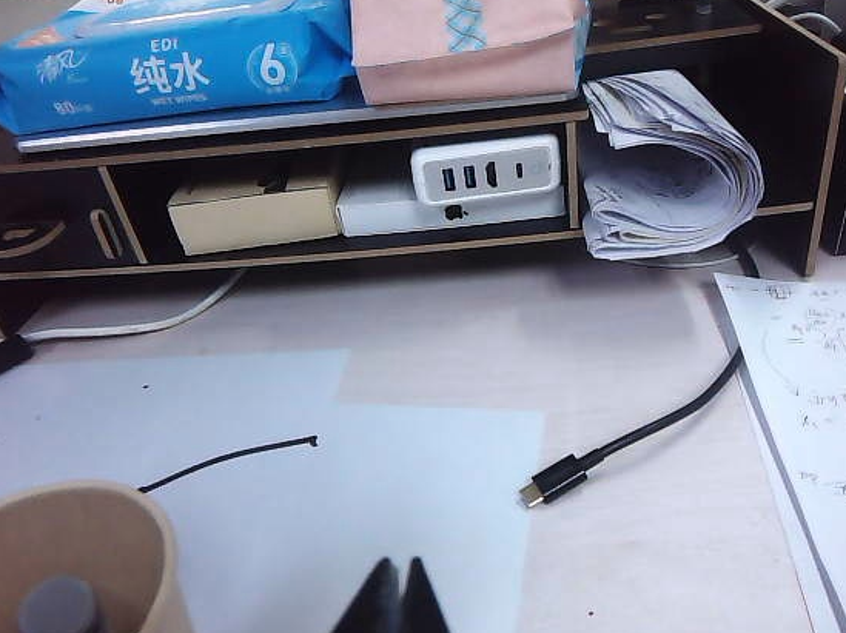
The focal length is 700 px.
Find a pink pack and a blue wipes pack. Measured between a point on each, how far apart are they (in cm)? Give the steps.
Pink pack: pixel (467, 13), depth ≈ 32.6 cm
Blue wipes pack: pixel (145, 54), depth ≈ 34.7 cm
Difference across the image ≈ 15.9 cm
Depth difference = 34.7 − 32.6 = 2.1 cm
Straight-line distance = √(difference across the image² + depth difference²) = √(15.9² + 2.1²) = 16.0 cm
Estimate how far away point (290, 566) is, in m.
0.266
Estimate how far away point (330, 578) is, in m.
0.260
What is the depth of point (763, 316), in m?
0.361
